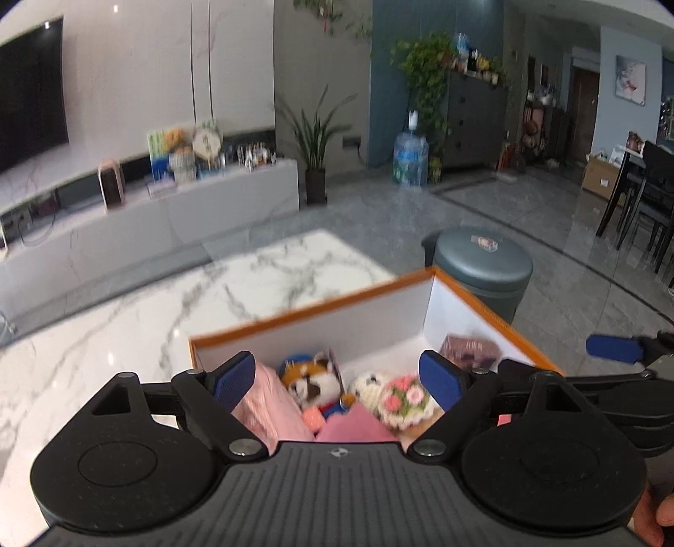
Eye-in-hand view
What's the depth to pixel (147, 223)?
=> 1.24 m
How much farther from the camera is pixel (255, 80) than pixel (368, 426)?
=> 1.18 m
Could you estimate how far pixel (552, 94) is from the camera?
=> 3.38 m
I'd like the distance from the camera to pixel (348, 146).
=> 2.07 m
